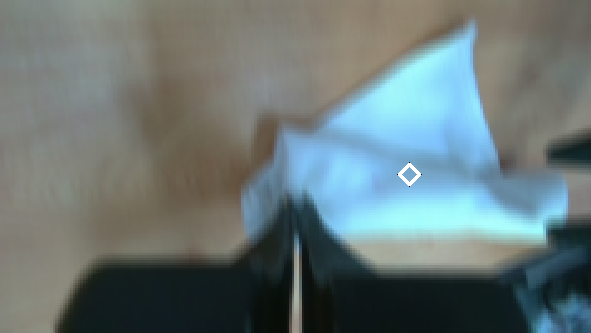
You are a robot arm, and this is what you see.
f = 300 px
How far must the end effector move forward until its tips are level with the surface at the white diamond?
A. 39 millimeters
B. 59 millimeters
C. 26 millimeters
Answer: C
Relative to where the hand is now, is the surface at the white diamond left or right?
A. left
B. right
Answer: B
